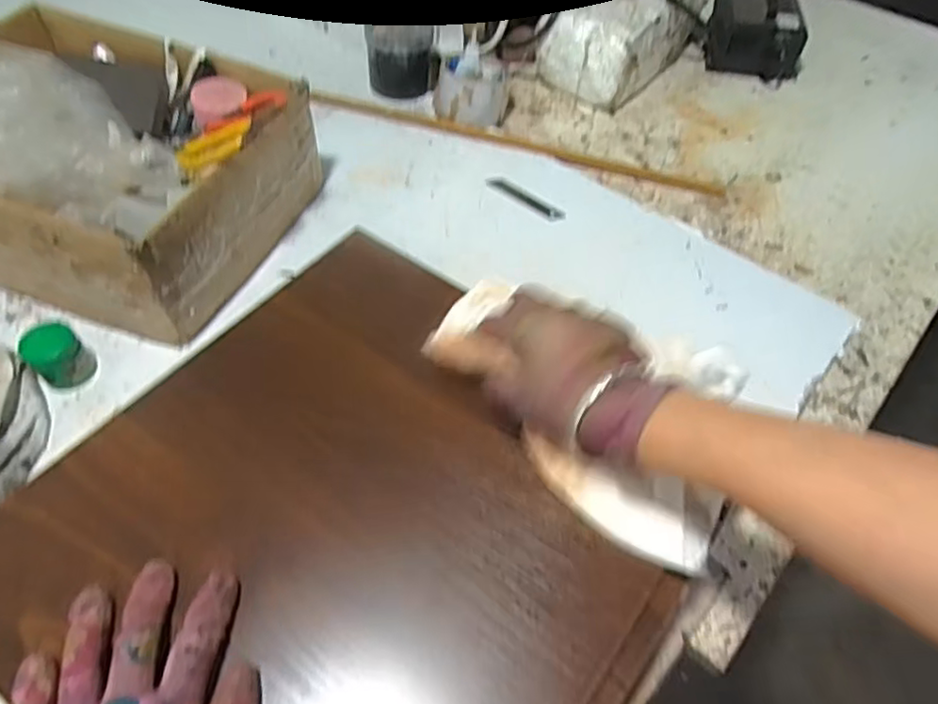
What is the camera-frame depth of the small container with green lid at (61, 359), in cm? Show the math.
Edge pixels: (29, 329), (83, 383)
Real span across the view ≈ 6.2 cm
Span in the image = √((83 − 29)² + (383 − 329)²) = 76 px
Focal length ≈ 640 px
Depth = focal length × real span / span in the image = 640 × 6.2 / 76 = 52.2 cm
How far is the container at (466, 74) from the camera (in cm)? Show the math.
Edge pixels: (474, 32), (474, 127)
Real span across the view ≈ 11.4 cm
Span in the image = 127 − 32 = 95 px
Depth = focal length × real span / span in the image = 640 × 11.4 / 95 = 76.8 cm
